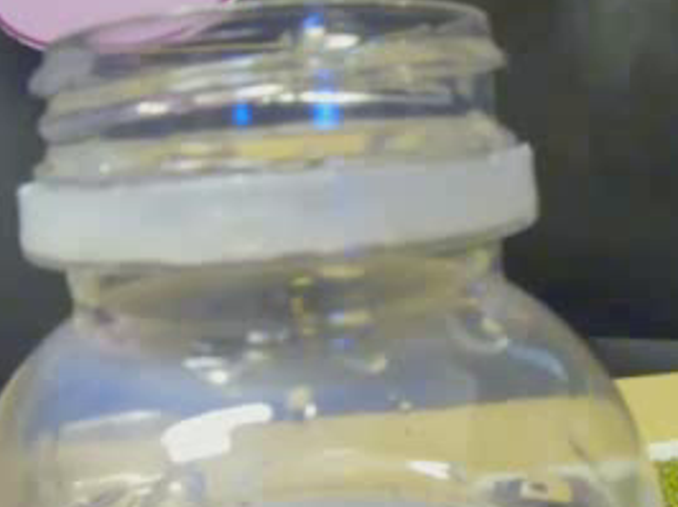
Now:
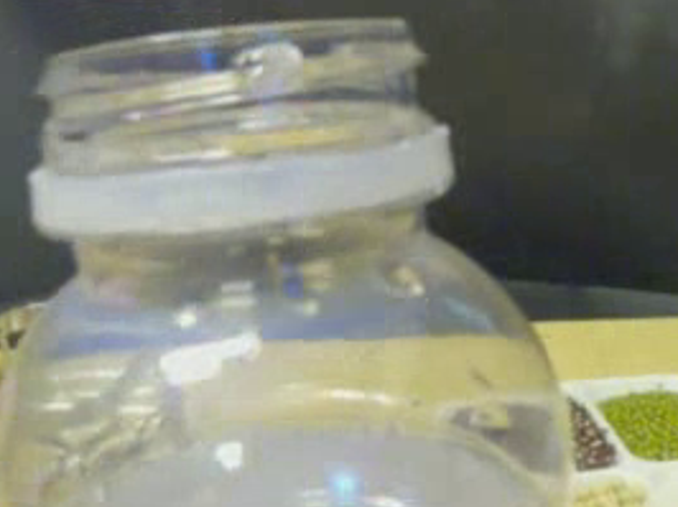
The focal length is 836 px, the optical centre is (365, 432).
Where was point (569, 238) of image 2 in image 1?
[578, 290]
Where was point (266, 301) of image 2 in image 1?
moved
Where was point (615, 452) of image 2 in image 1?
out of view
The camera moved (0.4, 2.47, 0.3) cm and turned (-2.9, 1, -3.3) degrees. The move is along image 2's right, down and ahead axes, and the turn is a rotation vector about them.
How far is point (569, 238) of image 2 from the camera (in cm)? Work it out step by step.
Same point in image 1: (578, 290)
Lens distortion: too large to triangulate
Depth: about 61.6 cm
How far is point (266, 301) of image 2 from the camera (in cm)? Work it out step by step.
Same point in image 1: it moved, so can't triangulate
Depth: about 7.8 cm
